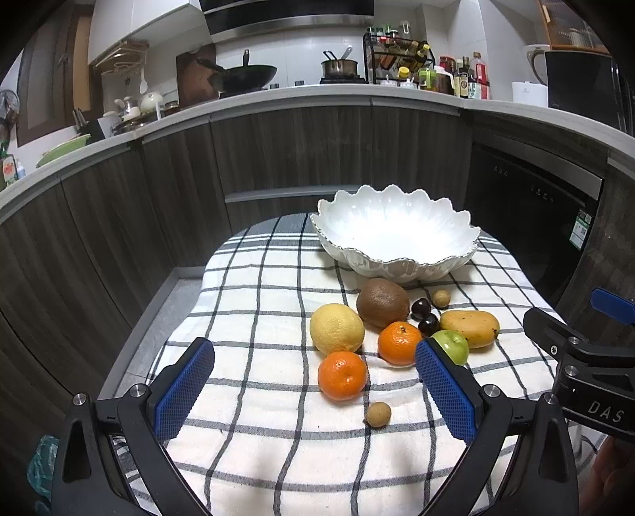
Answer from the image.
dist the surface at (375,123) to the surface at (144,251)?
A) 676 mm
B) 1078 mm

B

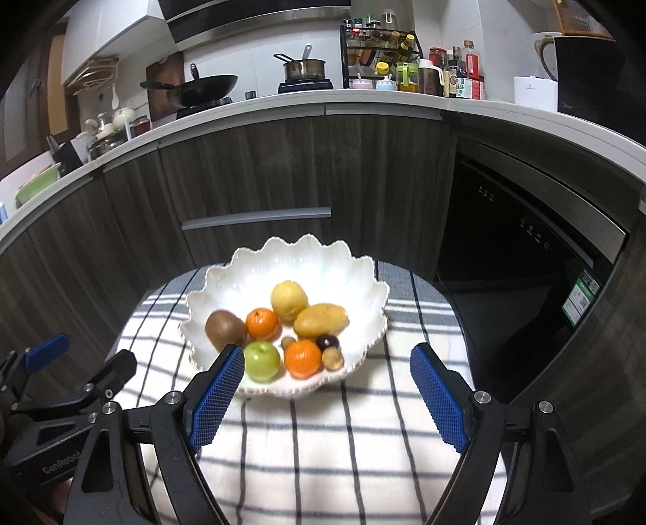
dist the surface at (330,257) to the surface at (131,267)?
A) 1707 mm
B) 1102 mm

B

